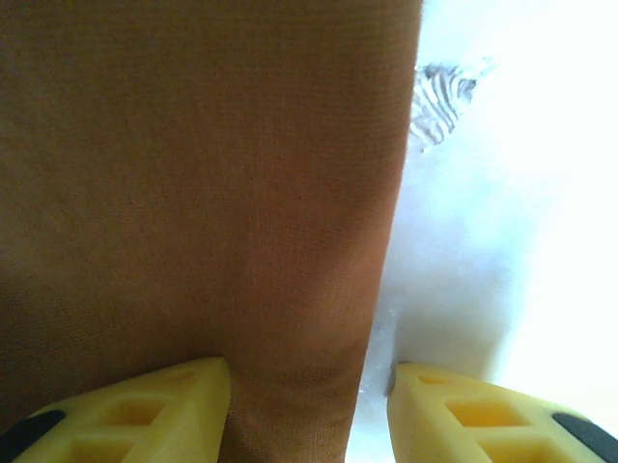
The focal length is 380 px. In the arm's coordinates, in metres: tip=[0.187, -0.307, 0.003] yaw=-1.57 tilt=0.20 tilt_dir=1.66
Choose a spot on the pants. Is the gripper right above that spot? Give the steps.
Pants: pixel (193, 193)
Where the gripper would land: (305, 373)
Offset right in the image ≈ -0.020 m
Offset up in the image ≈ 0.048 m
Image right, in the arm's axes = (cos(yaw), sin(yaw)) = (cos(-1.57), sin(-1.57)) = (0.001, -1.000)
Image up, in the arm's axes = (-sin(yaw), cos(yaw)) = (1.000, 0.001)
Move = offset right × image right + offset up × image up = -0.020 × (0.001, -1.000) + 0.048 × (1.000, 0.001) = (0.048, 0.020) m
Goal = tip + move = (0.187, -0.307) + (0.048, 0.020) = (0.235, -0.287) m
Distance to move = √(0.048² + 0.020²) = 0.052 m
Lined up (within 0.02 m)? 0.052 ≥ 0.02, so no
